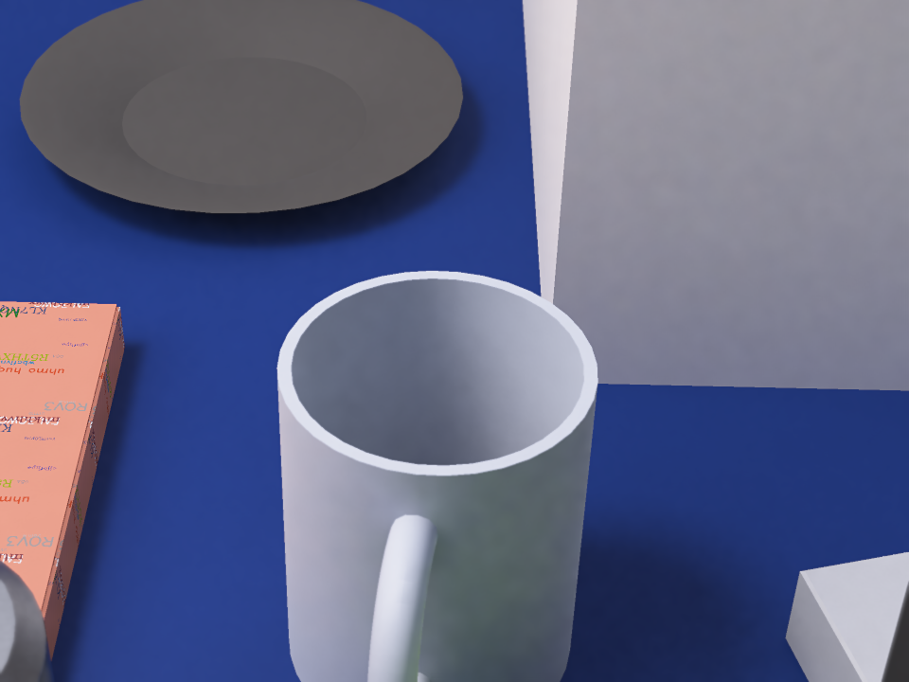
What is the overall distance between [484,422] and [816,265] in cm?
11.7

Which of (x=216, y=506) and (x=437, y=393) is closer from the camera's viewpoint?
(x=437, y=393)

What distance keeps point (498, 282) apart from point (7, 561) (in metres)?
0.14

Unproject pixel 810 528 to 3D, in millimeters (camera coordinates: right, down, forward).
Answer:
(96, 50, 475)

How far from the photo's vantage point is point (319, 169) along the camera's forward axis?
59.8cm

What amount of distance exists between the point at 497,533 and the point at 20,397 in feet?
0.56

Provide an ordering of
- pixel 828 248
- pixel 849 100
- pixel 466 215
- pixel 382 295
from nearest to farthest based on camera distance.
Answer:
pixel 382 295 < pixel 849 100 < pixel 828 248 < pixel 466 215

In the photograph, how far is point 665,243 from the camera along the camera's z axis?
0.49 m

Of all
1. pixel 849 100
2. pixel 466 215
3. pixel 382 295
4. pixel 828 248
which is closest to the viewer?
pixel 382 295

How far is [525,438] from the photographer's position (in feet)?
1.42

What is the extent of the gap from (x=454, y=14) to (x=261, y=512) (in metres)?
0.29

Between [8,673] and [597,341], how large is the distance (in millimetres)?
279

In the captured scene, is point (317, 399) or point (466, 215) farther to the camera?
point (466, 215)

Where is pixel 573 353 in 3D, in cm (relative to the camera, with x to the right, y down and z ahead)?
(2.7, 0.3, 39.8)

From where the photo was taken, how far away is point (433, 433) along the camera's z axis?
44.2 centimetres

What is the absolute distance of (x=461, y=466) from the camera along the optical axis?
1.188ft

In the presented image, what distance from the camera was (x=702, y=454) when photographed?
1.630 feet

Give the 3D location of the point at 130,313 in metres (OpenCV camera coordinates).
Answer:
(-0.099, -0.009, 0.540)

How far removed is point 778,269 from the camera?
494mm

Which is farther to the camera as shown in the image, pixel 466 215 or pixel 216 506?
pixel 466 215

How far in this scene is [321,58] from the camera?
652 millimetres

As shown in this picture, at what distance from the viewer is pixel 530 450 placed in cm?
36.6

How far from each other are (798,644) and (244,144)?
274 millimetres
